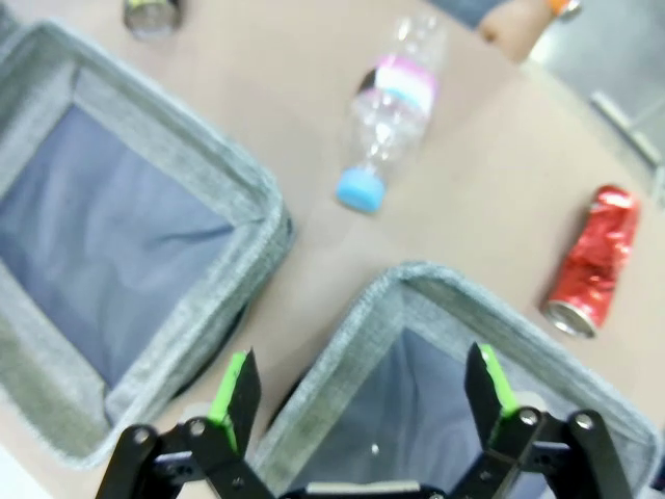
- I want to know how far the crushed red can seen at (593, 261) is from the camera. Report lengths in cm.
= 25.1
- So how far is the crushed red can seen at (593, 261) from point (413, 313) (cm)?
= 15.4
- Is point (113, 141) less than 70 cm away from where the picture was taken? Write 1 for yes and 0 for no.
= 1
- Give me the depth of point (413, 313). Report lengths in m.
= 0.263
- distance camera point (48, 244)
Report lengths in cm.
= 25.4
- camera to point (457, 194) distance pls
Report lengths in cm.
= 28.9
